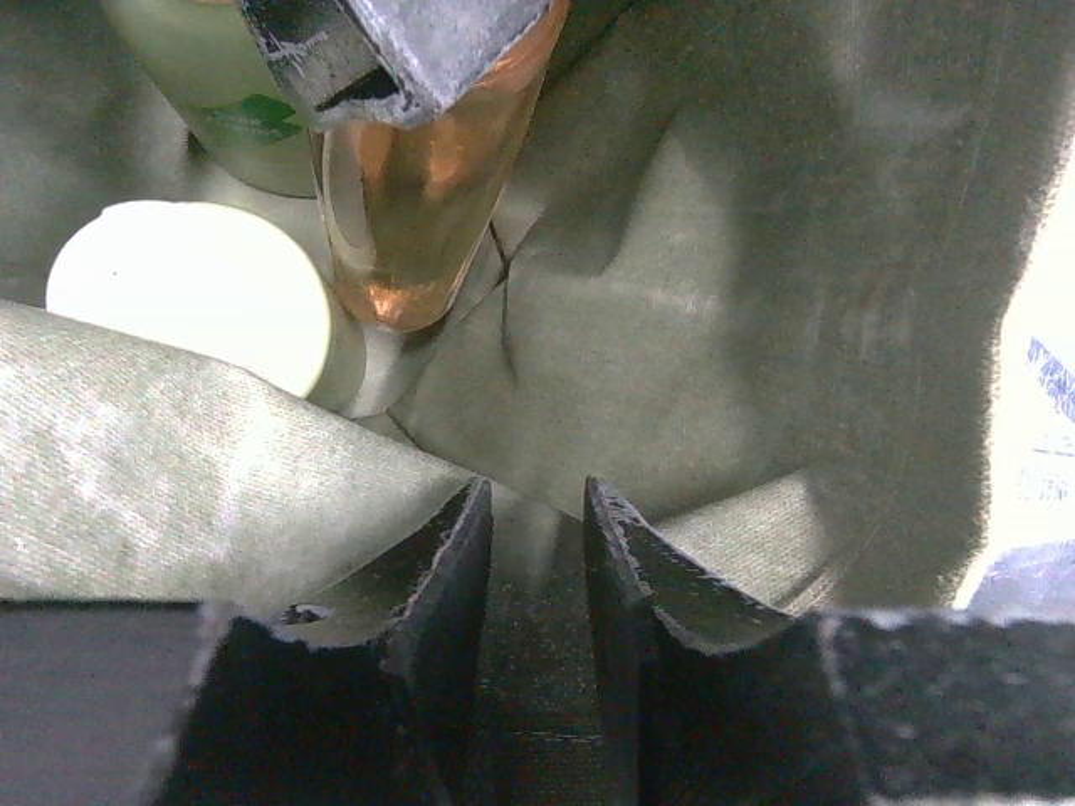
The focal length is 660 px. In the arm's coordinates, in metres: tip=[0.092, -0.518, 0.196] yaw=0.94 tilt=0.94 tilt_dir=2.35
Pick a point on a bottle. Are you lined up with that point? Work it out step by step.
Bottle: at (195, 49)
Spot straight below the gripper: (467, 464)
Error right in the picture ~ -0.090 m
Error up in the picture ~ 0.121 m
Picture right, in the arm's axes = (cos(yaw), sin(yaw)) = (cos(0.94), sin(0.94)) = (0.590, 0.808)
Picture up, in the arm's axes = (-sin(yaw), cos(yaw)) = (-0.808, 0.590)
Move = error right * picture right + error up * picture up = -0.090 * (0.590, 0.808) + 0.121 * (-0.808, 0.590) = (-0.151, -0.001) m
New position = tip + move = (0.092, -0.518) + (-0.151, -0.001) = (-0.059, -0.519) m
Distance to move = sqrt((-0.151)**2 + (-0.001)**2) = 0.151 m
Lined up (within 0.02 m)? 0.151 >= 0.02, so no
